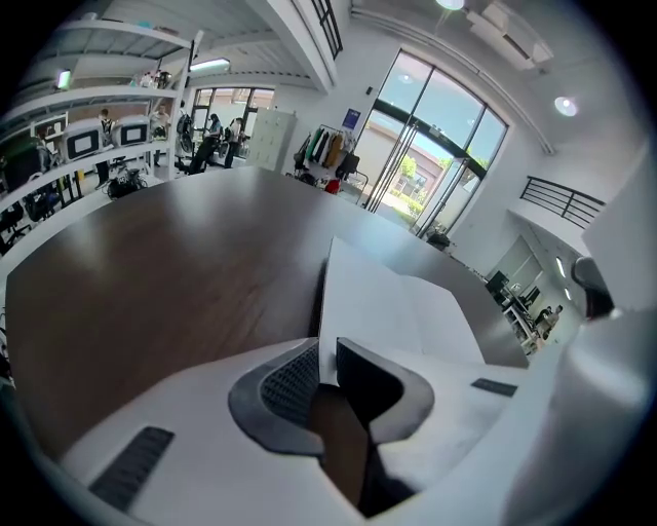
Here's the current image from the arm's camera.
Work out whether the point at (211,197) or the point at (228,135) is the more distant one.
the point at (228,135)
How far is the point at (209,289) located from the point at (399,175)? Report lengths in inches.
approximately 178.2 inches
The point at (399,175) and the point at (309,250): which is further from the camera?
the point at (399,175)
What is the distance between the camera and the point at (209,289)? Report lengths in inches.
approximately 6.0 inches
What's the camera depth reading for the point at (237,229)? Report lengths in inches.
approximately 9.6 inches
